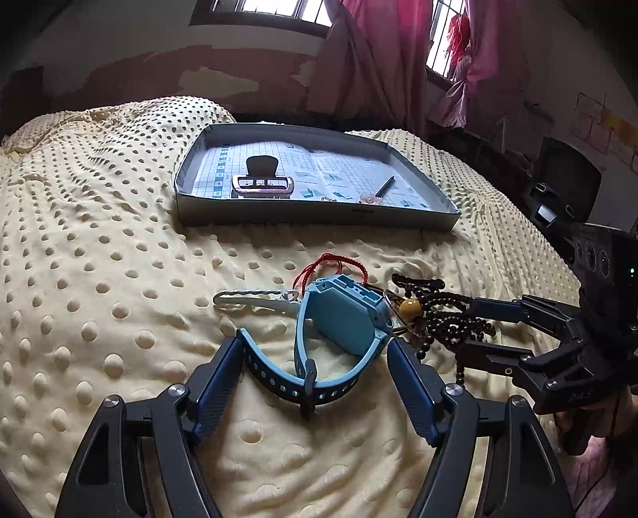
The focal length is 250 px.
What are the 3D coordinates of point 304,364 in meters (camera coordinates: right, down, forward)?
(-0.005, 0.039, 0.106)

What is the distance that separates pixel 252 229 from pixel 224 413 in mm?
161

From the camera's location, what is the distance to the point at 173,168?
0.248 m

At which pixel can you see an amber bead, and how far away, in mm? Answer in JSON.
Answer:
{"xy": [410, 309], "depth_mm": 156}

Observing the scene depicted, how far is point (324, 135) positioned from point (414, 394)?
17.16 inches

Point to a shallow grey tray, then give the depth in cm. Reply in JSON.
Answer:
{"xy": [311, 212], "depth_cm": 22.4}

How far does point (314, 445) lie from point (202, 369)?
0.059 meters

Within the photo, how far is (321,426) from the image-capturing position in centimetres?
9.9

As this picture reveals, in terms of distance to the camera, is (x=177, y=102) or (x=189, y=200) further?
(x=177, y=102)

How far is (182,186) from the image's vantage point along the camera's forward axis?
0.694 ft

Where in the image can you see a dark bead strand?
[446, 314]

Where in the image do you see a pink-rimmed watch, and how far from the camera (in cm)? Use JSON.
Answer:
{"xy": [262, 185], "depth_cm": 22.3}

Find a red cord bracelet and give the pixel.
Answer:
(339, 262)

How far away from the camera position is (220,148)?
0.325 m

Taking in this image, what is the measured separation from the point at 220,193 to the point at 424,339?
9.67 inches

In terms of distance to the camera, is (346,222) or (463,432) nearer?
(463,432)

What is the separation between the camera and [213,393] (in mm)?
76

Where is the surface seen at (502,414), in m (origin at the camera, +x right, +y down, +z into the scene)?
(0.065, 0.048, 0.057)

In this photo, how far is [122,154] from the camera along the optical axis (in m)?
0.201

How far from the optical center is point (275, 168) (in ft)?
0.774

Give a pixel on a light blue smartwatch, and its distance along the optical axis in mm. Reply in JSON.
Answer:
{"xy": [339, 318], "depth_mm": 136}

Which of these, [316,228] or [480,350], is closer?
[480,350]

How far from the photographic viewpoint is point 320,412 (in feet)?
0.340
